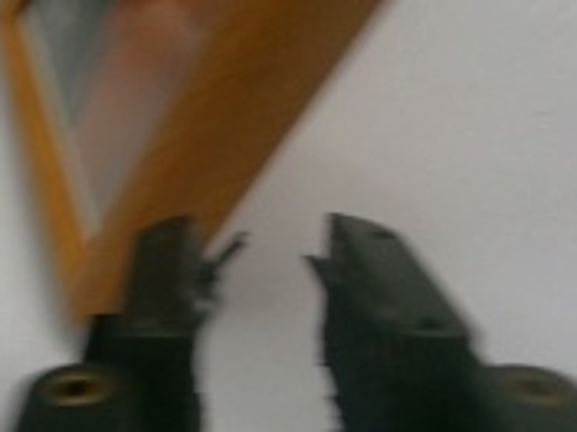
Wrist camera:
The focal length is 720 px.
<question>Give me the depth of the spot at pixel (457, 99). No need to be exact. Reply in plain English.</question>
<answer>Depth: 237 millimetres.</answer>
<question>Say which is nearer to the lens: the spot at pixel (129, 381) or the spot at pixel (63, 250). Reply in plain English.</question>
<answer>That would be the spot at pixel (129, 381).</answer>
<question>Please report the distance between the lens and the spot at pixel (63, 263). No need to be exact. Reply in plain English.</question>
<answer>Roughly 167 millimetres.</answer>
<question>what is distance of the spot at pixel (542, 322) to the camera
No need to be exact. Reply in plain English.</question>
<answer>189 millimetres from the camera.</answer>
